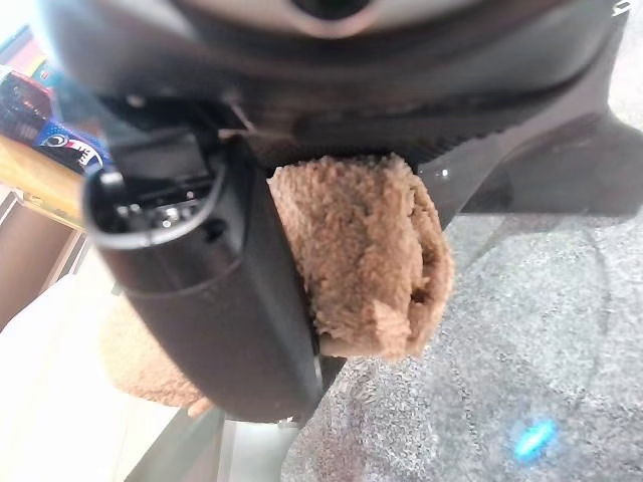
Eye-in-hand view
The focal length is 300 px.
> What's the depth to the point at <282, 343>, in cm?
6.9
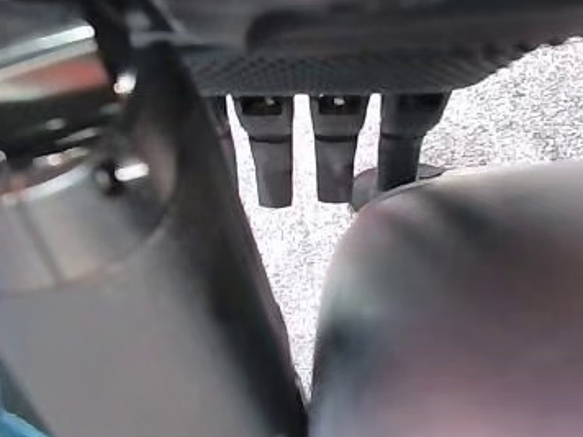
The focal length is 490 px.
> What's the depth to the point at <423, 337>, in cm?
6.9
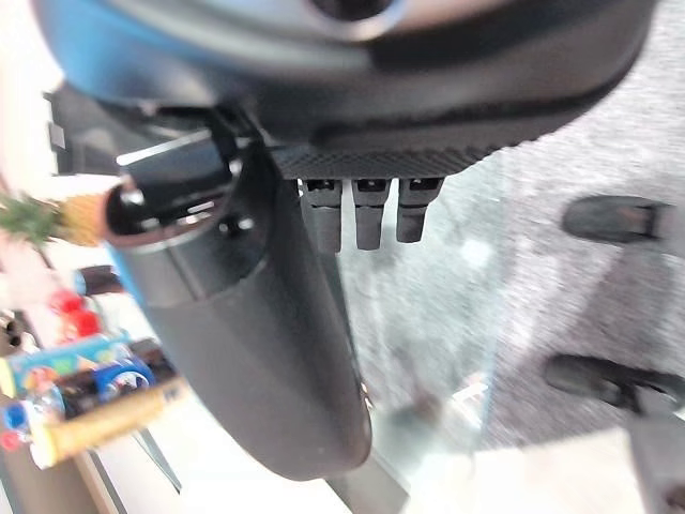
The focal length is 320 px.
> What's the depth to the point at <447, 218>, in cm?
65.1
